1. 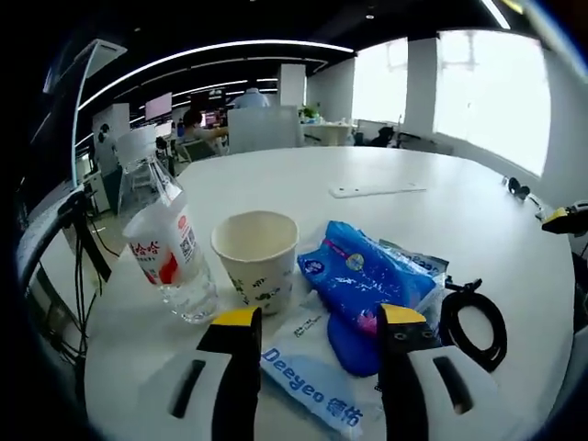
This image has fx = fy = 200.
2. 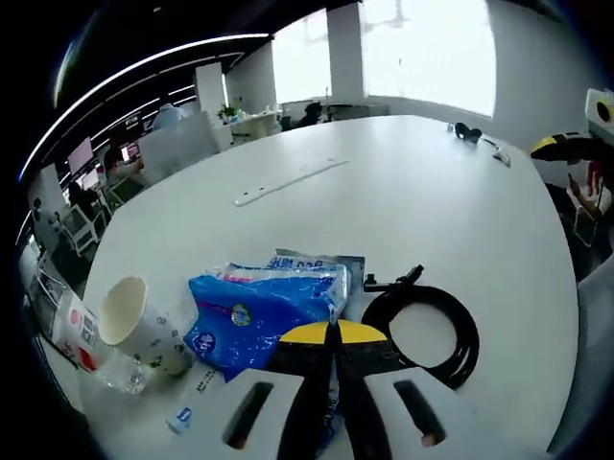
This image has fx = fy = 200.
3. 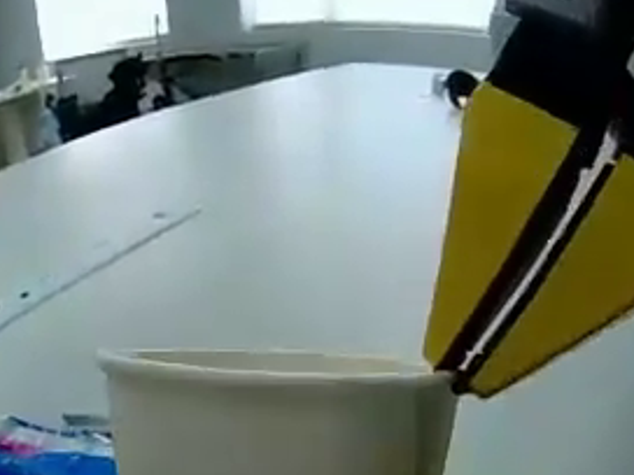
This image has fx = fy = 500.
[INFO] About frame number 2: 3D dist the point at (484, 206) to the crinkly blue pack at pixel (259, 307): 391 millimeters.
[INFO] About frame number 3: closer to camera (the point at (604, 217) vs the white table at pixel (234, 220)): The point at (604, 217).
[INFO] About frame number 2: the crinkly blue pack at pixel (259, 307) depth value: 135 millimeters.
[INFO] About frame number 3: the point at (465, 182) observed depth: 82 millimeters.
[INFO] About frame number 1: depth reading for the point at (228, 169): 597 millimeters.
